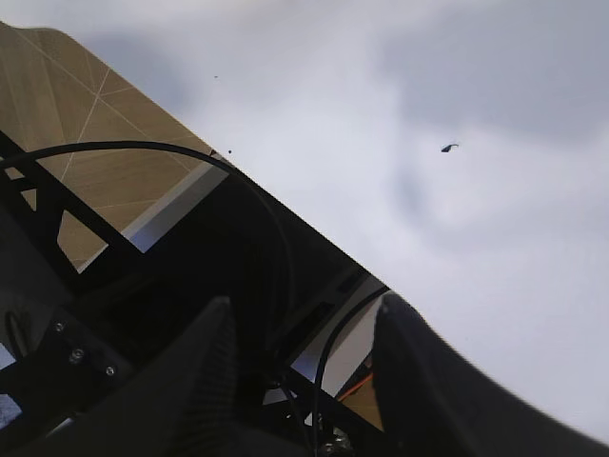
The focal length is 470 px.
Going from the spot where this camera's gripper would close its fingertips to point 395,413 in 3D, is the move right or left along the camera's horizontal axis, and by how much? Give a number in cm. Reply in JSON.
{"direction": "right", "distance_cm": 2.0}

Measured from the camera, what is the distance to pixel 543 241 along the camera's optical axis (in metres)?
0.26

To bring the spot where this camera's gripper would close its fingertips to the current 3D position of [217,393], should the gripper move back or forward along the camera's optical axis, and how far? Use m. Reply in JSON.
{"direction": "back", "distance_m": 0.024}

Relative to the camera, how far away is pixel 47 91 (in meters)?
1.37

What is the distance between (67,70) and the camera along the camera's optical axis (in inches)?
52.06

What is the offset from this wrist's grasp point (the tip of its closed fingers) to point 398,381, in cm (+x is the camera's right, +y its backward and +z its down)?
(2.0, 2.5, 1.0)

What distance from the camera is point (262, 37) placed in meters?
0.29

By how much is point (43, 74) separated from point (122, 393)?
153.8 cm

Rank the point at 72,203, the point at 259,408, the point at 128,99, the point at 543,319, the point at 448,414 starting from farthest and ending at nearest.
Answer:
1. the point at 128,99
2. the point at 72,203
3. the point at 259,408
4. the point at 543,319
5. the point at 448,414

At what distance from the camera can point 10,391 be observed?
297mm

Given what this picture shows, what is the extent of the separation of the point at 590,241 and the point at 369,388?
32.46 inches

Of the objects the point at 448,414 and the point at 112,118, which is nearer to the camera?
the point at 448,414

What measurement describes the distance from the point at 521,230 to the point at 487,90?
0.259 ft

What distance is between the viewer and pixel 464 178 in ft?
0.87

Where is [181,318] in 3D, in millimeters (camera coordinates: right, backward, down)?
(-134, -501, 115)

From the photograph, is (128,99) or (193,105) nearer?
(193,105)

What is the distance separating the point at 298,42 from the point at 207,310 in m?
0.21

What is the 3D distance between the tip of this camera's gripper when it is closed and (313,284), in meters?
0.50

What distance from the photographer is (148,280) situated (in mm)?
481

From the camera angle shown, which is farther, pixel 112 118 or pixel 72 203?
pixel 112 118

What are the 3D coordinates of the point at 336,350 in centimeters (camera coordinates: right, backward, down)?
(4.3, -67.1, 20.1)

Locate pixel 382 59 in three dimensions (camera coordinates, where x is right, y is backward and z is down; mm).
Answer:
(43, -265, -86)

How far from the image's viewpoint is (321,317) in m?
0.66

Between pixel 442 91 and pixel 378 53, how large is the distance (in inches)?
1.65

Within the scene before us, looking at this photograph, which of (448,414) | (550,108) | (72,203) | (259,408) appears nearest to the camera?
(448,414)

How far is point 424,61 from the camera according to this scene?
0.846ft

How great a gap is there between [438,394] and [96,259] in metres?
0.53
